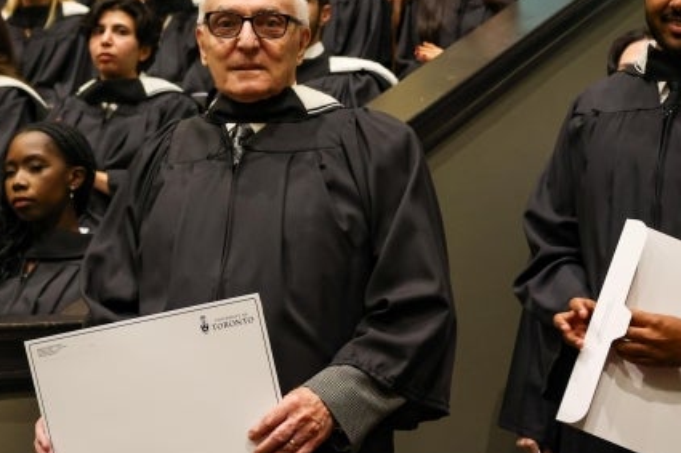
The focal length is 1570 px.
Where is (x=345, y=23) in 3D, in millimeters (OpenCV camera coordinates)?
(20, -841, 6456)

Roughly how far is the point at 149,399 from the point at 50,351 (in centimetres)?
19

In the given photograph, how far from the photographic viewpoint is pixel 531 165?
3.96 meters

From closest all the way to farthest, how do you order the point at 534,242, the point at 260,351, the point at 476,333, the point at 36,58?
the point at 260,351, the point at 534,242, the point at 476,333, the point at 36,58

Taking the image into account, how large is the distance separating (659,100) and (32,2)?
186 inches

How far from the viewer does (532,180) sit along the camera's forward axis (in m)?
3.97

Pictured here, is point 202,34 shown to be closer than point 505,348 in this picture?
Yes

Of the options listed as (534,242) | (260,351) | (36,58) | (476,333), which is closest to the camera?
(260,351)

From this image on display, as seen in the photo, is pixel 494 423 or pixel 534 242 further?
pixel 494 423

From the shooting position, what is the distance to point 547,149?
159 inches

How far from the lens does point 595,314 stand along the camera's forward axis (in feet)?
9.38

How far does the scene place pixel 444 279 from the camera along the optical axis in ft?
9.01

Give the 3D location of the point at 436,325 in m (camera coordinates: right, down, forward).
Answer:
(0.16, 0.17, 2.68)

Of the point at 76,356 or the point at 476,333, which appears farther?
the point at 476,333

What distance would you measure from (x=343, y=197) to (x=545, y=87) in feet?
4.60

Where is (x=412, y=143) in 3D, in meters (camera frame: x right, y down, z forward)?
(0.13, -0.15, 2.84)

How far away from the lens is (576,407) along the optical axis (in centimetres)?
284

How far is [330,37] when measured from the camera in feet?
21.1

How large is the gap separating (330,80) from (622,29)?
1475mm

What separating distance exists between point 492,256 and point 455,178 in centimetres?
22

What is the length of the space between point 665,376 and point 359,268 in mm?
585

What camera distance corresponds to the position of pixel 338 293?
9.02 ft

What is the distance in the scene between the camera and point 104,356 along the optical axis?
2.68m
